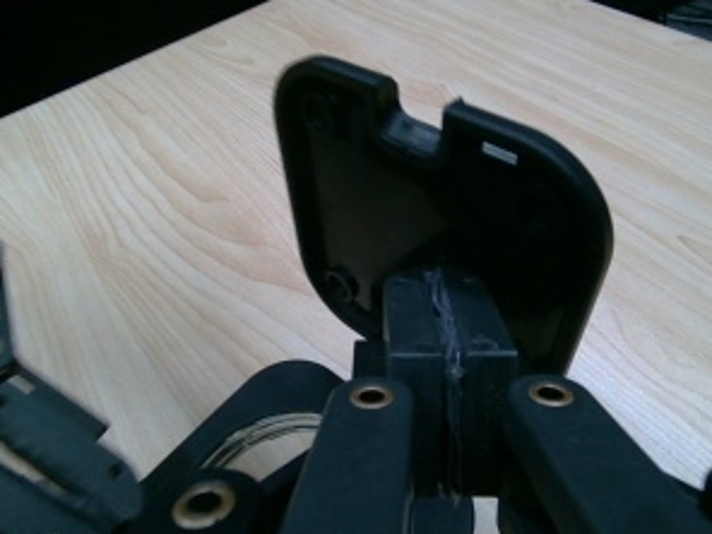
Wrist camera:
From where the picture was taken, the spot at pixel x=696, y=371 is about 8.4 in away.
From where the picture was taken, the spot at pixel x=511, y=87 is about 14.4 in away.
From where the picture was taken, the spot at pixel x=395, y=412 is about 2.6 in away.
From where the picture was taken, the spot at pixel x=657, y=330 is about 9.0 in away.
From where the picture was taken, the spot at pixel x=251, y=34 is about 18.5 in away.
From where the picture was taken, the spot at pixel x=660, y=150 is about 12.0 in away.
